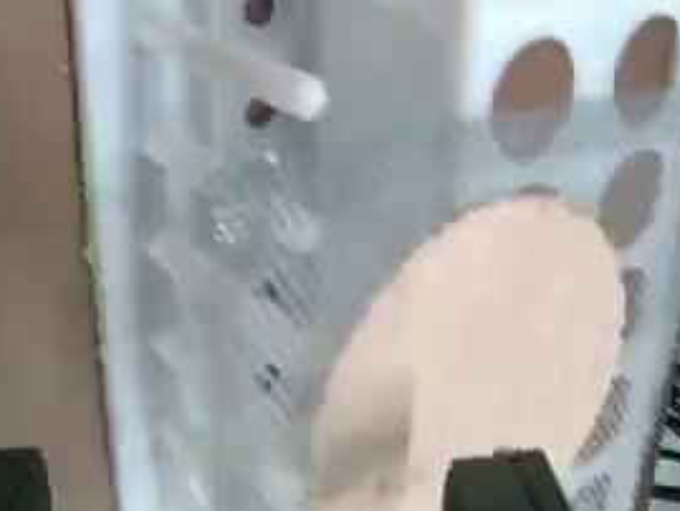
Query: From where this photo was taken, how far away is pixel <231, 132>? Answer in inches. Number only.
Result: 9.9
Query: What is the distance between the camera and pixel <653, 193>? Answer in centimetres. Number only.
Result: 21.1
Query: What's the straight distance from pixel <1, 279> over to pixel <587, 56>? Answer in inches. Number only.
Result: 5.7
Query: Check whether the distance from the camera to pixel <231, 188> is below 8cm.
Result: no
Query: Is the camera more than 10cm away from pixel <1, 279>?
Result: yes
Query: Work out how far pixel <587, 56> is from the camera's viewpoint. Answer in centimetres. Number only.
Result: 18.1
